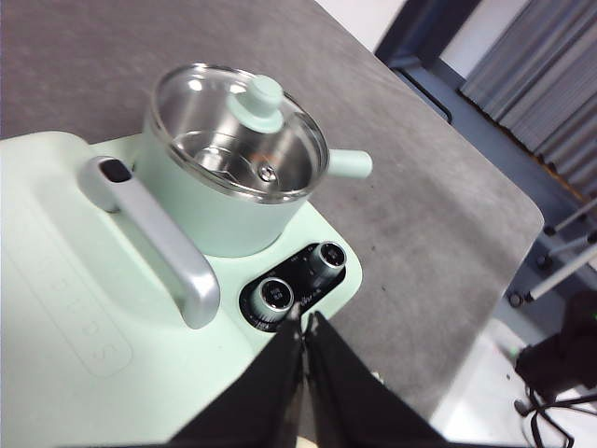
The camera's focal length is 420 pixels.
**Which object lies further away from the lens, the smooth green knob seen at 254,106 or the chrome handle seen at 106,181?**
smooth green knob

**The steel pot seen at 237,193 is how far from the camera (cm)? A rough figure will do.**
31

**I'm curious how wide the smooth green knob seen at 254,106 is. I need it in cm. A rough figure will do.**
4

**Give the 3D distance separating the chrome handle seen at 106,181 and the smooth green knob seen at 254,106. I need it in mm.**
122

